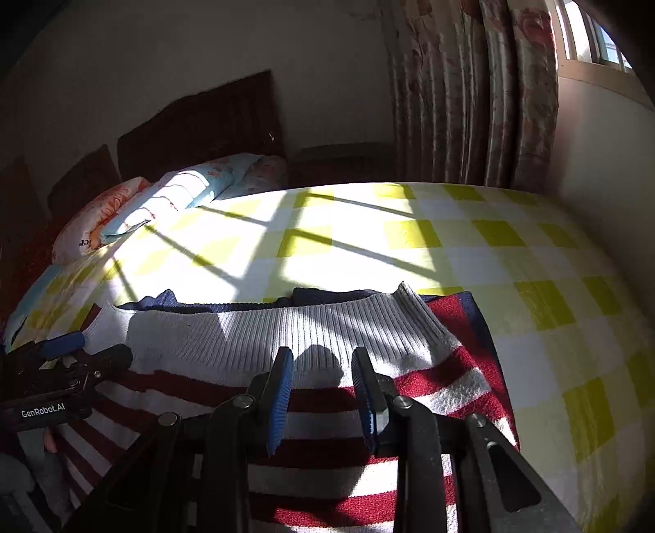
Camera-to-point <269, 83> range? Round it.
Relative to the camera, point <269, 83> sits at a depth of 112 centimeters.
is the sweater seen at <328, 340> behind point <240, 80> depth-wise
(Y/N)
N
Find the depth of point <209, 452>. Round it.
From the lens, point <209, 452> is about 5 centimeters away.
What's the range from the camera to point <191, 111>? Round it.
From the lens, point <191, 111> is about 120 centimeters away.
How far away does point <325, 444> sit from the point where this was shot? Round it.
From the viewpoint of this photo, point <325, 444> is 11 centimeters away.
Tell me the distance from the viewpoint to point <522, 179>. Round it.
The scene depth at point <522, 179> is 30 centimeters.
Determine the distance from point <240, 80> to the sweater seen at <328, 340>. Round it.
Going straight from point <240, 80> to the sweater seen at <328, 340> covers 167 centimeters.
